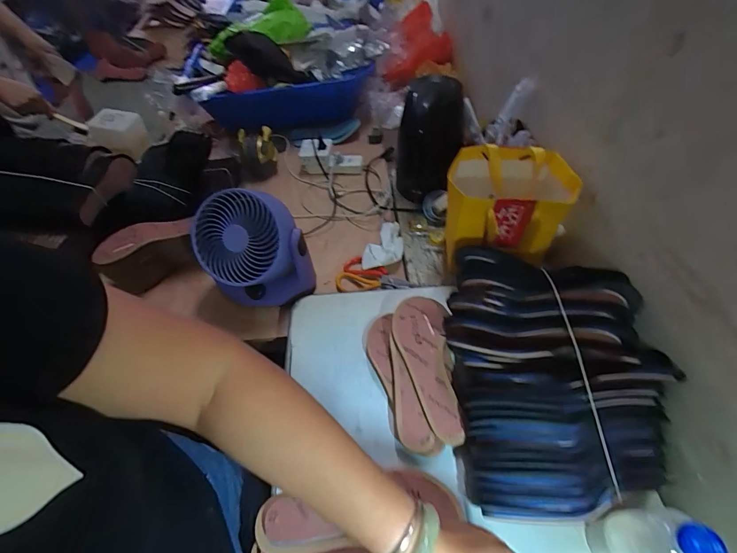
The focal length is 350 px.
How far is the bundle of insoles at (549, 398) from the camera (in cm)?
50.1
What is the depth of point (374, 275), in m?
0.736
